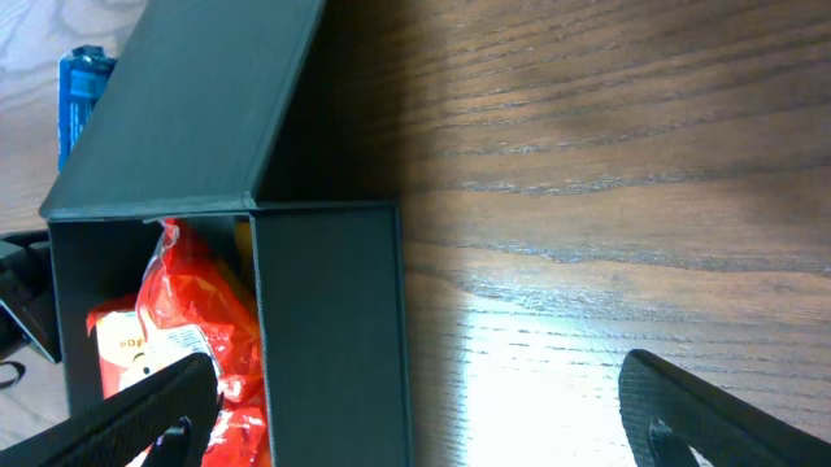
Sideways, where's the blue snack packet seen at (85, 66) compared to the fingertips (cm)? My estimate is 24.3cm left.
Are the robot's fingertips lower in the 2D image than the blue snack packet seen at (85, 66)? Yes.
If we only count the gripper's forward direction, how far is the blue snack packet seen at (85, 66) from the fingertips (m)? It's 0.257m.
